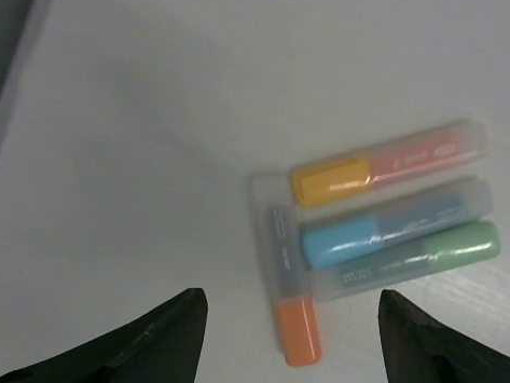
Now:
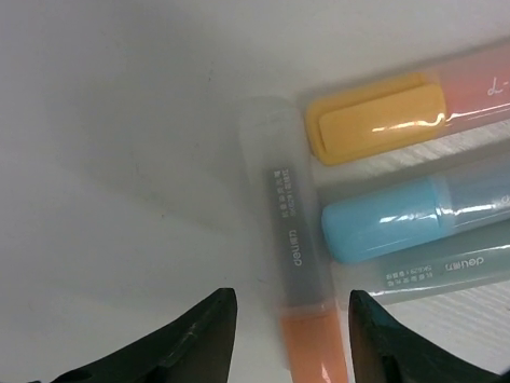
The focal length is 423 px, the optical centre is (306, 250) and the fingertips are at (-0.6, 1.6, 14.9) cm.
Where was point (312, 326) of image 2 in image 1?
[295, 311]
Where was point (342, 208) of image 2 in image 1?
[313, 234]
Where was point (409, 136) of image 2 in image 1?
[351, 191]
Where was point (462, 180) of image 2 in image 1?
[383, 216]
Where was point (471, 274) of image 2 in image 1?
[394, 274]
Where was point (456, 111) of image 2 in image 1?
[376, 177]
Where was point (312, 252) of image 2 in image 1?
[296, 262]
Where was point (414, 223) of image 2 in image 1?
[357, 243]
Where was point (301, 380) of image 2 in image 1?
[289, 351]
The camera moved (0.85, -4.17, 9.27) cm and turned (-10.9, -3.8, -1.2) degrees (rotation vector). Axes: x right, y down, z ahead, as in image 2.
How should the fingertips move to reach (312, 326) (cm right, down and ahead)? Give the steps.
Match in image 1: (295, 311)
Lens distortion: small
Without the rotation = (295, 311) rotated by (10.9, 3.8, 1.2) degrees = (323, 230)
Shift in y = 230 − 326 = -96 px
Pixels from centre = 230 − 250 = -20 px
Depth = (focal length × move down − pixels from centre × move ahead) ÷ shift = (423 × (-4.17) − (-20) × 9.27) ÷ (-96) = (-1763.91 − (-185.4)) ÷ (-96) = -1578.51 ÷ (-96) = 16.4 cm
Right of the camera = (x − centre x) × depth ÷ focal length = (312 − 306) × 16.4 ÷ 423 = 0.2 cm
Down from the camera = (y − centre y) × depth ÷ focal length = (326 − 250) × 16.4 ÷ 423 = 2.9 cm
Offset = (right, down, depth) − fingertips = (0.2, 2.9, 16.4) − (-0.6, 1.6, 14.9) = (0.8, 1.3, 1.5) cm
Would the fingertips close on that exact spot? no
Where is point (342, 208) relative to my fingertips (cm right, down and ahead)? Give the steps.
Match in image 1: (313, 234)
Lens distortion: small
Without the rotation = (313, 234) rotated by (10.9, 3.8, 1.2) degrees = (343, 152)
Shift in y = 152 − 208 = -56 px
Pixels from centre = 152 − 250 = -98 px
Depth = (focal length × move down − pixels from centre × move ahead) ÷ shift = (423 × (-4.17) − (-98) × 9.27) ÷ (-56) = (-1763.91 − (-908.46)) ÷ (-56) = -855.45 ÷ (-56) = 15.3 cm
Right of the camera = (x − centre x) × depth ÷ focal length = (342 − 306) × 15.3 ÷ 423 = 1.3 cm
Down from the camera = (y − centre y) × depth ÷ focal length = (208 − 250) × 15.3 ÷ 423 = -1.5 cm
Offset = (right, down, depth) − fingertips = (1.3, -1.5, 15.3) − (-0.6, 1.6, 14.9) = (1.9, -3.1, 0.4) cm
Would the fingertips close on that exact spot? no
